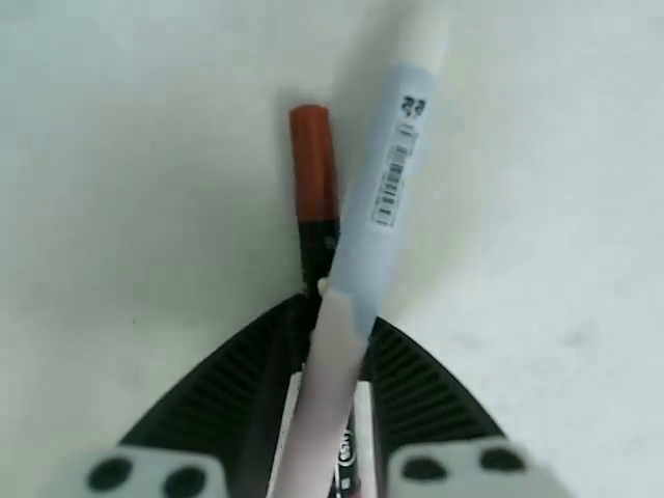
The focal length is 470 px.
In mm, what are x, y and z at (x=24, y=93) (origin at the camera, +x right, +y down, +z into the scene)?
(-71, -35, 105)

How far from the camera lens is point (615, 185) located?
0.122m

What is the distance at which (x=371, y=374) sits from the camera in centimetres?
10.5

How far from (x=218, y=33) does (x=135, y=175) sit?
1.50 inches

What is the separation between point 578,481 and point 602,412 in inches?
0.96

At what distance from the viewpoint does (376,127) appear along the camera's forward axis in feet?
0.357

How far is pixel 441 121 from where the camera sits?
0.116m

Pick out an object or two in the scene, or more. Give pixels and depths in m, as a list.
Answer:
- red cap (310, 165): 0.114 m
- pale blue pen (380, 196): 0.106 m

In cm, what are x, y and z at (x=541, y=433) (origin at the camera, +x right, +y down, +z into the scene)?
(5.9, 5.5, 14.0)

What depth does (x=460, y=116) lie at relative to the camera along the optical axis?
11.5cm

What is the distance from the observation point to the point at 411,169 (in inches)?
4.25

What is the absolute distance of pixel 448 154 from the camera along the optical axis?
0.118 m

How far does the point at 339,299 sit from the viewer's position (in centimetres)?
10.9

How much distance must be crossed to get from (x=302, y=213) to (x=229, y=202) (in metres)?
0.018

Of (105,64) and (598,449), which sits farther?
(598,449)

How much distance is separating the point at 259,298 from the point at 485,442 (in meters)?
0.066
